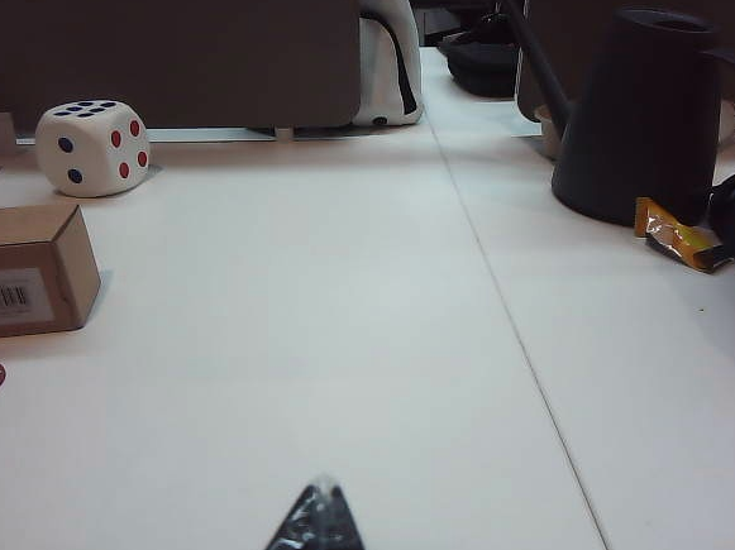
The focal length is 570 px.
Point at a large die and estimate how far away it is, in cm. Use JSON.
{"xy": [91, 147], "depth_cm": 56.4}
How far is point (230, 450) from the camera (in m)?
0.298
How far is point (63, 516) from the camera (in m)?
0.264
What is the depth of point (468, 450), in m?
0.297
